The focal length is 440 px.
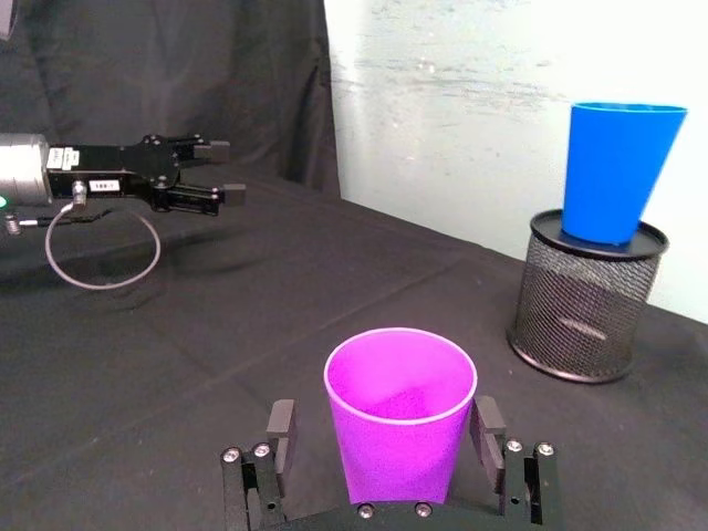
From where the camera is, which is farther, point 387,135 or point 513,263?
point 387,135

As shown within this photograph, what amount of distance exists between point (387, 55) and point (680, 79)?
51.9 cm

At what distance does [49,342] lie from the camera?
0.34 metres

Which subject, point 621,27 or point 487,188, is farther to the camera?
point 487,188

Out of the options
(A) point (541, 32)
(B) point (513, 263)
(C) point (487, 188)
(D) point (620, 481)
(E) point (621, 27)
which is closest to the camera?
(D) point (620, 481)

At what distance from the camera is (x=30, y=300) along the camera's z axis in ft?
1.28

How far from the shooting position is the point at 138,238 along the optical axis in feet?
1.71

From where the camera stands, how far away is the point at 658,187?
61.8 cm

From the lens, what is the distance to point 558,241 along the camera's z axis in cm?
27.5

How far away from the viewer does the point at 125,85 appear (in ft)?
2.44

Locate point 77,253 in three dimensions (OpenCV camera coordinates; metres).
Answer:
(-0.304, -0.014, 0.477)

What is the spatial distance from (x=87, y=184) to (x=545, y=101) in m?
0.66

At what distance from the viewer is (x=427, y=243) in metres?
0.52

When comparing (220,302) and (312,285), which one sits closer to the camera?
(220,302)

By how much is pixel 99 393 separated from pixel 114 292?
14.5cm

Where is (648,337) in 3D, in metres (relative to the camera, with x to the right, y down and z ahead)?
(0.237, 0.057, 0.346)

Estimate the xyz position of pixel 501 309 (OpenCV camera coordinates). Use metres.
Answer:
(0.132, 0.038, 0.387)

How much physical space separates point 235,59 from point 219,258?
1.661ft

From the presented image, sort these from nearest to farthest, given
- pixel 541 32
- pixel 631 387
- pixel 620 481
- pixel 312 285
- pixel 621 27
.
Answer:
pixel 620 481 → pixel 631 387 → pixel 312 285 → pixel 621 27 → pixel 541 32

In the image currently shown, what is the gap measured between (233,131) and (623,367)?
773 millimetres

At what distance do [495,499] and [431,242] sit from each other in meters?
0.34

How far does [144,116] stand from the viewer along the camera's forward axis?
30.48 inches

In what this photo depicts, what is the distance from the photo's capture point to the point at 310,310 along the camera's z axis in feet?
1.26
